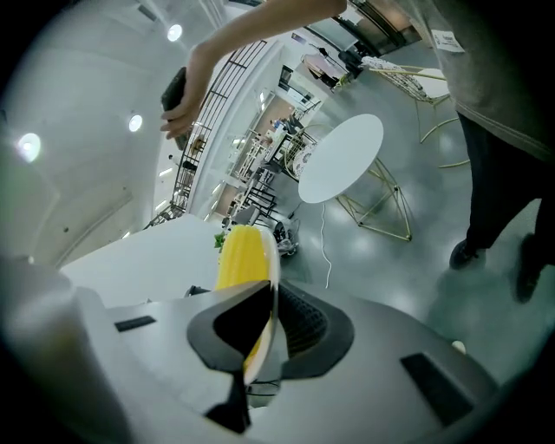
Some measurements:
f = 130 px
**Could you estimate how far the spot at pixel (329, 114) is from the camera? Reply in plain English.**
In this image, the depth of the spot at pixel (329, 114) is roughly 287.6cm.

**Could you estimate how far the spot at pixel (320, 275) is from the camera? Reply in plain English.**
In this image, the depth of the spot at pixel (320, 275) is roughly 112.5cm.

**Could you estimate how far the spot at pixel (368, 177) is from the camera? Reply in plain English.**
In this image, the depth of the spot at pixel (368, 177) is roughly 107.9cm.

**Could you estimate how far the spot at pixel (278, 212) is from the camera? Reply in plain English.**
In this image, the depth of the spot at pixel (278, 212) is roughly 277.1cm.

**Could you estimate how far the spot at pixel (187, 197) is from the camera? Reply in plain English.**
In this image, the depth of the spot at pixel (187, 197) is roughly 524.7cm.

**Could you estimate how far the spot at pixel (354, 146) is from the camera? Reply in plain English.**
In this image, the depth of the spot at pixel (354, 146) is roughly 43.6cm.

